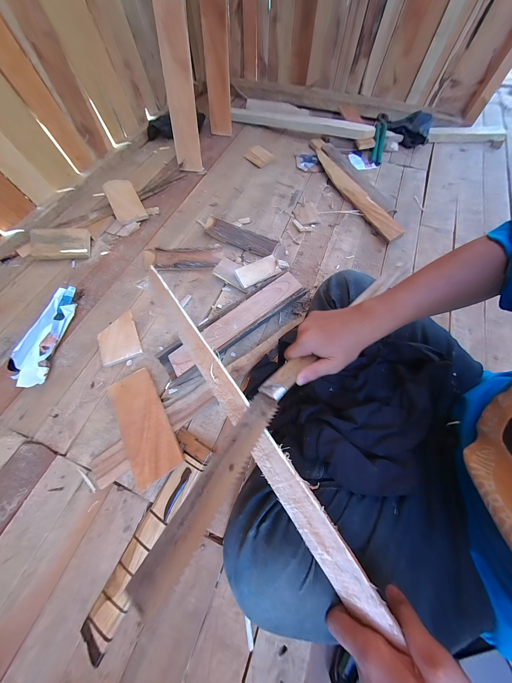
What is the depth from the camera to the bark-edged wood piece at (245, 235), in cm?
71.9
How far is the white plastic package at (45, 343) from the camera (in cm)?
55.8
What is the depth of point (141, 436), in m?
0.47
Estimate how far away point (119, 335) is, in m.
0.57
